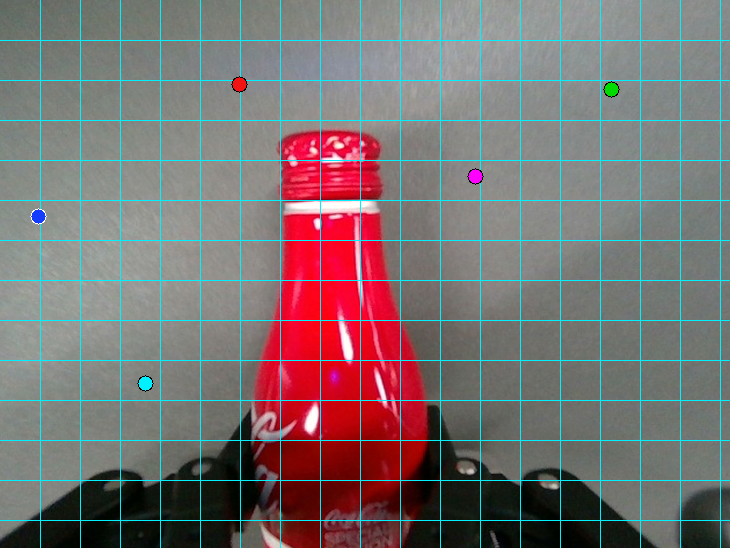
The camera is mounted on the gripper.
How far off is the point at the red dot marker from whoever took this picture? Approximately 14.9 centimetres.
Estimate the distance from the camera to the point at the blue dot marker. Looks like 15.2 centimetres.
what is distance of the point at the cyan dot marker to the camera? The camera is 16.0 centimetres from the point at the cyan dot marker.
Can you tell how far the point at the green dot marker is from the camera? Close to 15.2 centimetres.
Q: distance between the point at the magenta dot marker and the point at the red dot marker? Around 8.6 centimetres, point to point.
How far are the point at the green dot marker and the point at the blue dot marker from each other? My estimate is 20.2 centimetres.
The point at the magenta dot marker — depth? The depth is 15.4 centimetres.
